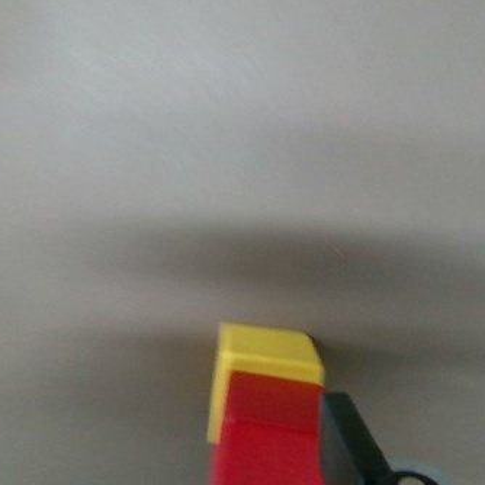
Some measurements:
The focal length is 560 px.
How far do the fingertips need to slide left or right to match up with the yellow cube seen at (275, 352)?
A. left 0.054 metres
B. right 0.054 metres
B

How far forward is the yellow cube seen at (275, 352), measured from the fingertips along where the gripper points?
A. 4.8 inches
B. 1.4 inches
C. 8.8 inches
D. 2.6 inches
A

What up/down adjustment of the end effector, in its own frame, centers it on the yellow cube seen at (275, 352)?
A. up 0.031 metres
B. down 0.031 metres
B

